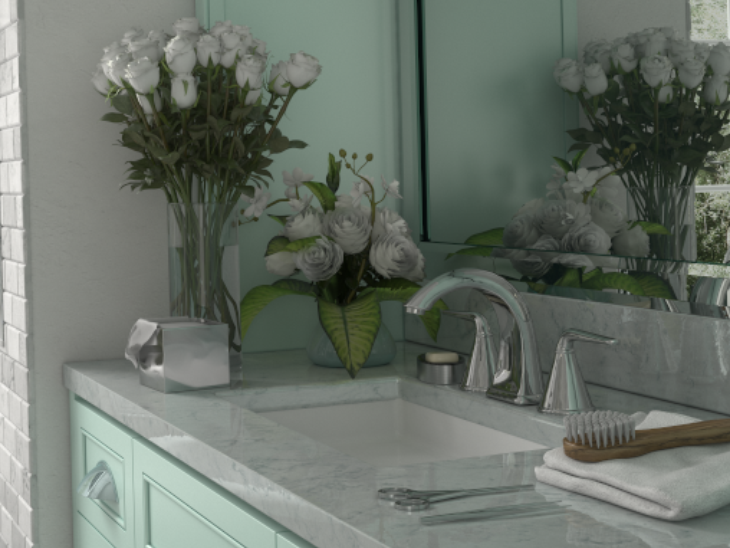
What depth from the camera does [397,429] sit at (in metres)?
2.25

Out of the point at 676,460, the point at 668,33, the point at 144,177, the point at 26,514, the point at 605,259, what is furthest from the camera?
the point at 26,514

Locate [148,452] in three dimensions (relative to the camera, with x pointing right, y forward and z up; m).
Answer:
(-0.33, 1.95, -0.27)

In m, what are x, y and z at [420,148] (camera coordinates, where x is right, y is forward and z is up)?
(0.11, 2.60, 0.25)

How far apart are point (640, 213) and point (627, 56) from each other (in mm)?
244

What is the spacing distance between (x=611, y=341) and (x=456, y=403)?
0.36 metres

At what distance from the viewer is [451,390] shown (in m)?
2.09

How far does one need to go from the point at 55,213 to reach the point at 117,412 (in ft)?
1.66

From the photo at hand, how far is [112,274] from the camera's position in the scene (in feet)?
8.09

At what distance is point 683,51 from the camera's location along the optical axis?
190cm

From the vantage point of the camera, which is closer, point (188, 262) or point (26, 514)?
point (188, 262)

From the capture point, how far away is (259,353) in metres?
2.54

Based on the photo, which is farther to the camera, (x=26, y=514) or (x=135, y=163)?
(x=26, y=514)

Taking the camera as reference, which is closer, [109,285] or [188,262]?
[188,262]

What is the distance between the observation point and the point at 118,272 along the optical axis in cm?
247

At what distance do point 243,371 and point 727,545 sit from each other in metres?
1.20

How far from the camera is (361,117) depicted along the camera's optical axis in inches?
103

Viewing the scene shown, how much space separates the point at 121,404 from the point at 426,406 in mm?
506

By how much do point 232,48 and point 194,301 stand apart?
45 centimetres

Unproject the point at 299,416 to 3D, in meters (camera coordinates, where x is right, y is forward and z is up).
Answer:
(-0.11, 2.17, -0.24)

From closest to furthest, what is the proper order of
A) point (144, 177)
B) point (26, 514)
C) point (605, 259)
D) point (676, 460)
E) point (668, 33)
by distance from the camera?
1. point (676, 460)
2. point (668, 33)
3. point (605, 259)
4. point (144, 177)
5. point (26, 514)

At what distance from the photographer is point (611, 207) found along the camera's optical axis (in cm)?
207

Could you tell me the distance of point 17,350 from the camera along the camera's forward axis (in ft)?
8.11
